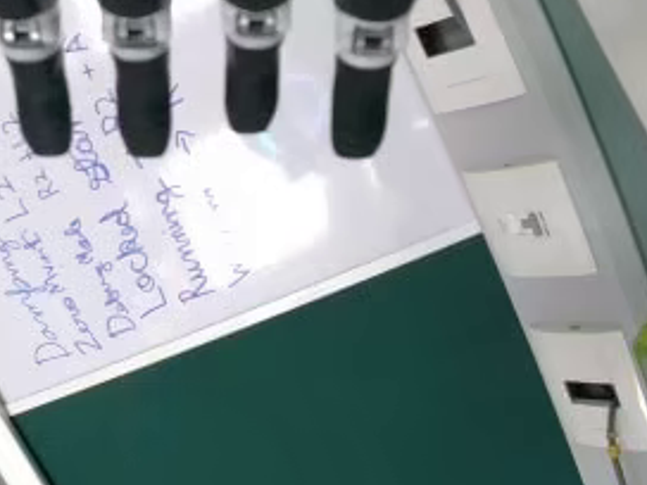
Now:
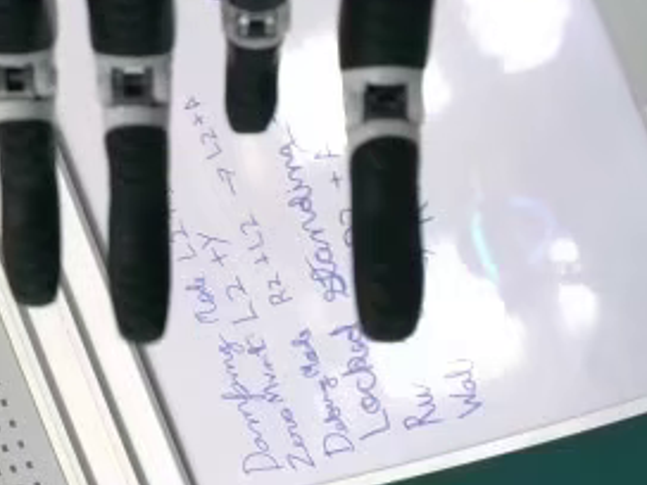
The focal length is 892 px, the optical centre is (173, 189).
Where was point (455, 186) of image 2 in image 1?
[201, 67]
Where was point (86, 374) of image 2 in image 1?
out of view
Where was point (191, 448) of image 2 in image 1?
out of view
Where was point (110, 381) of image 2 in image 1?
out of view
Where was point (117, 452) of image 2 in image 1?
out of view
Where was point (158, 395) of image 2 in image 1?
out of view
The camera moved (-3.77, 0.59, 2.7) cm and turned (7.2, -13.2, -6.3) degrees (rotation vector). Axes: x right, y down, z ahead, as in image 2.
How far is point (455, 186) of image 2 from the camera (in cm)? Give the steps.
Same point in image 1: (201, 67)
Lens distortion: too large to triangulate
Depth: about 92.1 cm
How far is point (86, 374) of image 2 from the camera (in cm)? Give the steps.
Same point in image 1: out of view, so can't triangulate
Depth: about 124.5 cm
